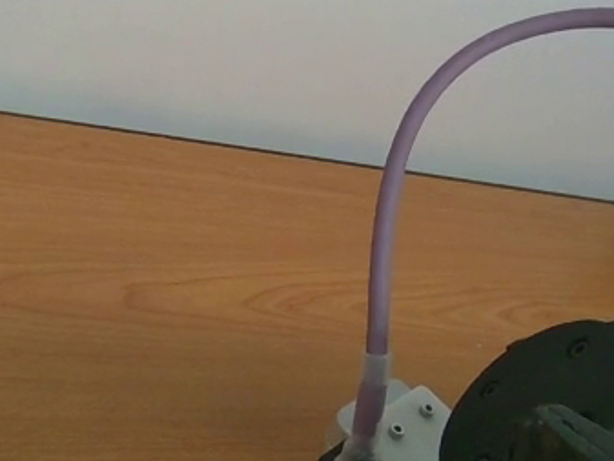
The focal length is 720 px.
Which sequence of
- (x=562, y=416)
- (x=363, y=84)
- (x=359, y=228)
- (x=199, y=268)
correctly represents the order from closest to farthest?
(x=562, y=416)
(x=199, y=268)
(x=359, y=228)
(x=363, y=84)

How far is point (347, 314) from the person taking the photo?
1.867 feet

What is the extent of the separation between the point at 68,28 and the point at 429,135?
1.304ft

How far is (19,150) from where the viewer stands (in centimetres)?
55.4

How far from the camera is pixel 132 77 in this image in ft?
2.077

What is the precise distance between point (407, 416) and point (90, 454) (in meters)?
0.204

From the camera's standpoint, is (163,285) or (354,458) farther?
(163,285)

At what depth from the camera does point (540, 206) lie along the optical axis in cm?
82.6

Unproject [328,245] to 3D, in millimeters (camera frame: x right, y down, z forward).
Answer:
(17, 12, 624)

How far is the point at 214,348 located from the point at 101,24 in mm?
299

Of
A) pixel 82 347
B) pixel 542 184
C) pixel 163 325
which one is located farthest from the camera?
pixel 542 184

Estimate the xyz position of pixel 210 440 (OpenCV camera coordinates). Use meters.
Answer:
(-0.059, 0.126, 0.433)

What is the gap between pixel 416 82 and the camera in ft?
2.403

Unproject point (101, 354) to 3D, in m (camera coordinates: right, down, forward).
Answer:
(-0.131, 0.079, 0.444)

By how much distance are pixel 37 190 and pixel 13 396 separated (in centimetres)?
18.6

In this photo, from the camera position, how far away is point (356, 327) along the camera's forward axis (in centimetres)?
56.2

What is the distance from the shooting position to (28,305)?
0.447m

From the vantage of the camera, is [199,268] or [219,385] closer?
[219,385]

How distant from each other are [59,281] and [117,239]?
0.066 meters

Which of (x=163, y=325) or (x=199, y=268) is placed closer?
(x=163, y=325)

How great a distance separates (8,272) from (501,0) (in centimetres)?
51.1

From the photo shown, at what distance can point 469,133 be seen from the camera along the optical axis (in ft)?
2.635

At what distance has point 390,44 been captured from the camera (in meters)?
0.691
